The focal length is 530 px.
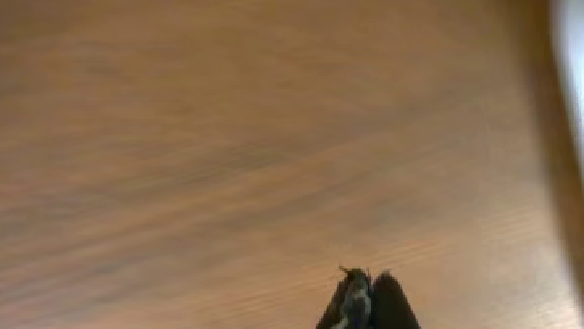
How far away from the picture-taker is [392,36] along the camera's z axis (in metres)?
0.198

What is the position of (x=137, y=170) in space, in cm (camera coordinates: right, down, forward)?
(-5.5, 0.1, 20.5)

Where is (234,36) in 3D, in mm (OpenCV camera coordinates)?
(-21, -48, 199)

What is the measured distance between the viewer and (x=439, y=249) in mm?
208

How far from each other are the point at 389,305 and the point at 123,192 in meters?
0.147

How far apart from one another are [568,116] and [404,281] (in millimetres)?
96

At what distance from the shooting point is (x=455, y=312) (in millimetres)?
211

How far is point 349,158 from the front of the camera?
0.204 m

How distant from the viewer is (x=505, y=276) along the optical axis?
20.9 cm

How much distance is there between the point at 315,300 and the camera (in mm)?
210

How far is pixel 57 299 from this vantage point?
211 millimetres

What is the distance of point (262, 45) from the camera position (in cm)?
19.9

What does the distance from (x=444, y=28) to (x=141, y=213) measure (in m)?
0.135

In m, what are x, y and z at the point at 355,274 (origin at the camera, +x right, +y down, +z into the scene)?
(0.025, 0.042, 0.205)

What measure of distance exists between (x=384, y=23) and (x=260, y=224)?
9.1cm

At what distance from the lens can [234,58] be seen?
20.0cm

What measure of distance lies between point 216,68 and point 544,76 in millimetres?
130

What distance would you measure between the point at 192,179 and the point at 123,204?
26 mm
